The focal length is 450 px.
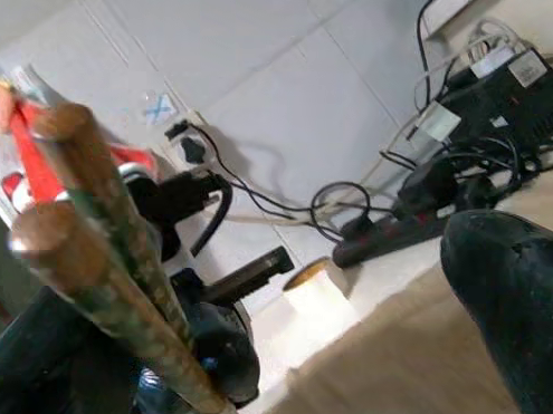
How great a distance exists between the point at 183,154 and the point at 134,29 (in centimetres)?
22.5

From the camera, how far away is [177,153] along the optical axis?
742 millimetres

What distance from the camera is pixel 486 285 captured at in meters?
0.083

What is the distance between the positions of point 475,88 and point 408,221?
7.63 inches

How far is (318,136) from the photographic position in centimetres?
75.7

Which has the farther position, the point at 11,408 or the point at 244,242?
the point at 244,242

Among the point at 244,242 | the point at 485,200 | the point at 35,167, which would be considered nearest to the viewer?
the point at 485,200

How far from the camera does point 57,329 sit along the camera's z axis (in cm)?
6.2

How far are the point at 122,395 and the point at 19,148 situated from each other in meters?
0.720

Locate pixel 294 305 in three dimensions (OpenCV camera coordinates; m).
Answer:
(0.024, 0.129, 0.593)

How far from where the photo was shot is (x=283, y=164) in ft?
2.479

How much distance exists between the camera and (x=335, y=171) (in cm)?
75.8

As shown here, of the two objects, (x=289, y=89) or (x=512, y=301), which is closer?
(x=512, y=301)

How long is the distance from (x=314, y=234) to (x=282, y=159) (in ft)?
0.459

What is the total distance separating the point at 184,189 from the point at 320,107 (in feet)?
1.860

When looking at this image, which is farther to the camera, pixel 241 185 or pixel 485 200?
pixel 241 185

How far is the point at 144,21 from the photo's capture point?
73.2 cm

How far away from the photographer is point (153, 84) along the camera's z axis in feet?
2.428

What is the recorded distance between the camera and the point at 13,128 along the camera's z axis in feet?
2.251

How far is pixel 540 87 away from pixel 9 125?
76.0cm

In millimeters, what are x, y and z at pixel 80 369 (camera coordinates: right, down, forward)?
(-27, 23, 63)

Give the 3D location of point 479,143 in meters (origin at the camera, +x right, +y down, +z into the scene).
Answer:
(0.250, -0.079, 0.548)

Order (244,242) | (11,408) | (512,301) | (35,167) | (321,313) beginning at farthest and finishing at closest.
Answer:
(244,242), (35,167), (321,313), (512,301), (11,408)
